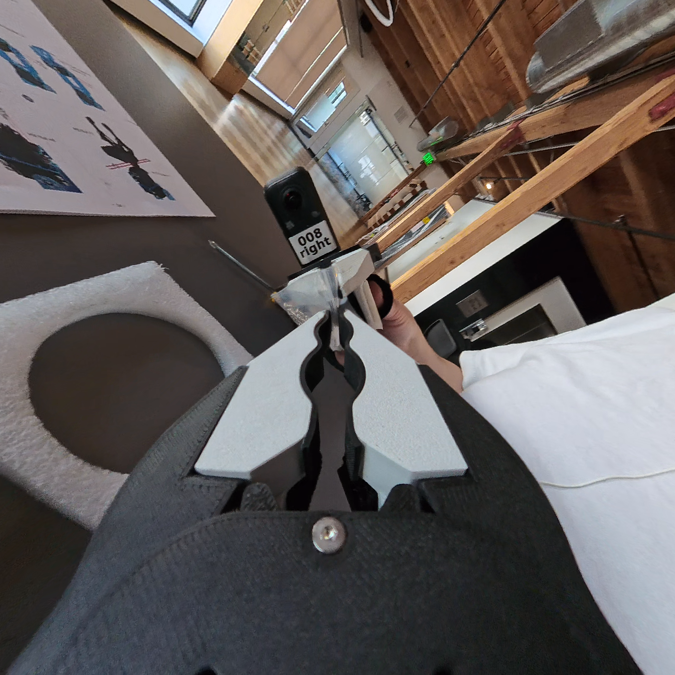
The distance from the camera to the spot at <519, 110> is 13.7 ft.
From the camera's viewpoint, the farther of the spot at <642, 240> and the spot at <608, 306> is the spot at <608, 306>.
Checking the spot at <9, 237> against the spot at <535, 325>, the one with less depth is the spot at <9, 237>.
The spot at <643, 360> sits 0.8 ft from the camera.
The photo places the spot at <42, 556> at a depth of 0.3 ft.
